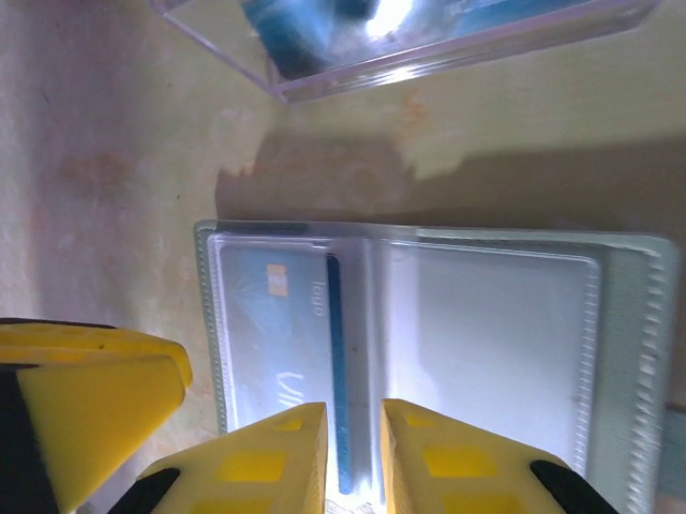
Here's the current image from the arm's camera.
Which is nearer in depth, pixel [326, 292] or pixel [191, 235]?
Pixel [326, 292] is closer.
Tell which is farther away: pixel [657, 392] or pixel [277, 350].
Pixel [277, 350] lies farther out.
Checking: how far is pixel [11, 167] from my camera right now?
Its depth is about 297 millimeters.
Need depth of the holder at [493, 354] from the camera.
I'd say 108 millimeters.
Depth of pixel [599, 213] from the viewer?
Pixel [599, 213] sits about 96 millimeters away.
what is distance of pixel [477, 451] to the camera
Its depth is about 69 millimeters.
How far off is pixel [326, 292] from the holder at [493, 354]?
About 52 millimeters apart.
